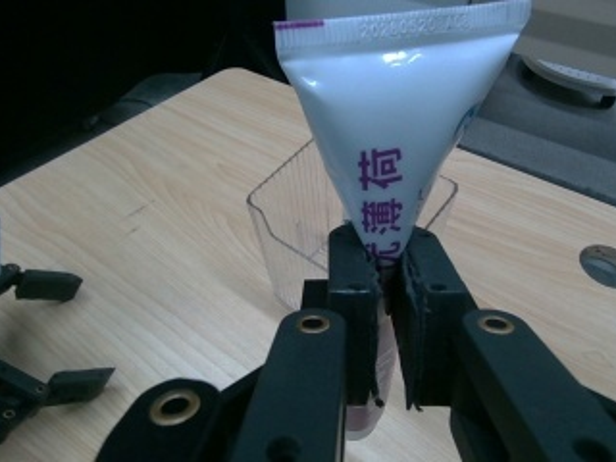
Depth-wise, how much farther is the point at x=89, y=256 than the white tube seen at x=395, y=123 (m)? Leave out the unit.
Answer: 0.318
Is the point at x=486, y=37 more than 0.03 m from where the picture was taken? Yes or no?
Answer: yes
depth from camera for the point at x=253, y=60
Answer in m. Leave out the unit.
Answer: 1.592
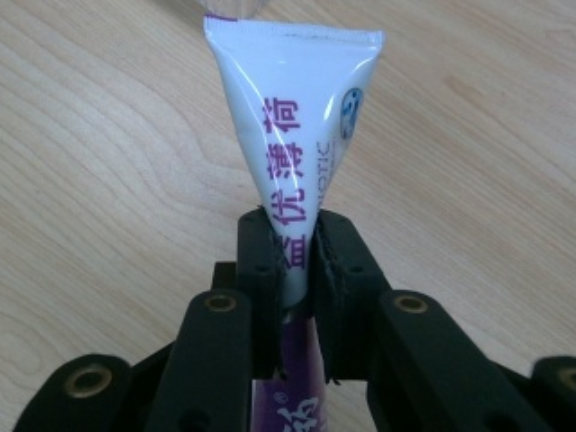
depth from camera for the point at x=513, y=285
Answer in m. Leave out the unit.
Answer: 0.186
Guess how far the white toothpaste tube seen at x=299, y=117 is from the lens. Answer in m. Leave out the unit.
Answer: 0.079
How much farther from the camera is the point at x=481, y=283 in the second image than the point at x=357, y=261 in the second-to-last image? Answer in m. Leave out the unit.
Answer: 0.100
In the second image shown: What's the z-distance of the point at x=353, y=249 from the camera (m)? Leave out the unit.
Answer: 0.085
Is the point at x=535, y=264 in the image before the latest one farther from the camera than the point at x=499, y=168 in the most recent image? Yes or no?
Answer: yes
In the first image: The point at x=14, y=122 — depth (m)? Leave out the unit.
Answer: 1.419
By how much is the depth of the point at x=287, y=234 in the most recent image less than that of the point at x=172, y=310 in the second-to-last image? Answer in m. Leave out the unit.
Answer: 0.259
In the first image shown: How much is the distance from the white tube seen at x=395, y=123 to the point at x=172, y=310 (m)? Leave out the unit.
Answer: 0.312
